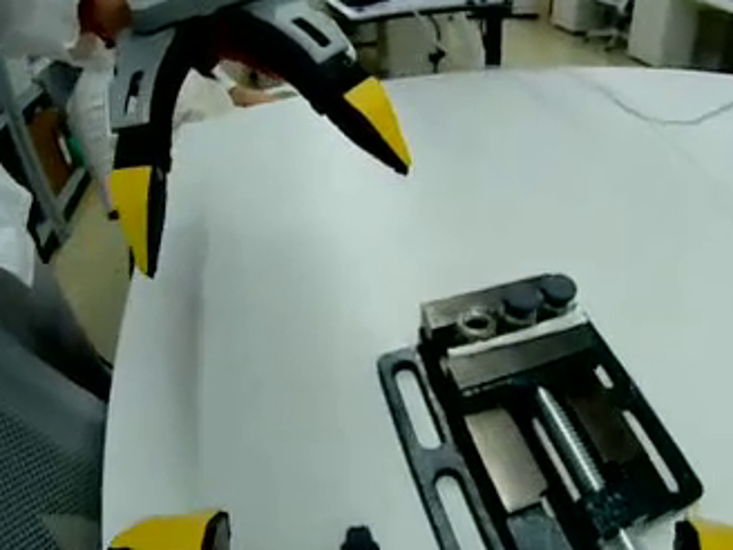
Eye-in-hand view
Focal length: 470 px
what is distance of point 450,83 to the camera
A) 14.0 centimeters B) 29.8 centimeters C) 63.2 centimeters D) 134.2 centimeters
C)
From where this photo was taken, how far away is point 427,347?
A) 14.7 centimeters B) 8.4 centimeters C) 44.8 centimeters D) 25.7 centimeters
D)
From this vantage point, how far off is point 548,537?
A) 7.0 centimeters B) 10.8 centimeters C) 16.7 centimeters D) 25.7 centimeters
C)
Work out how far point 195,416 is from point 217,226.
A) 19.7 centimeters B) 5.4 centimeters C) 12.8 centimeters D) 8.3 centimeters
A)
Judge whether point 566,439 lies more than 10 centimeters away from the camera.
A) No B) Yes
B)
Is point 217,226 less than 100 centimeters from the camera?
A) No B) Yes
B)
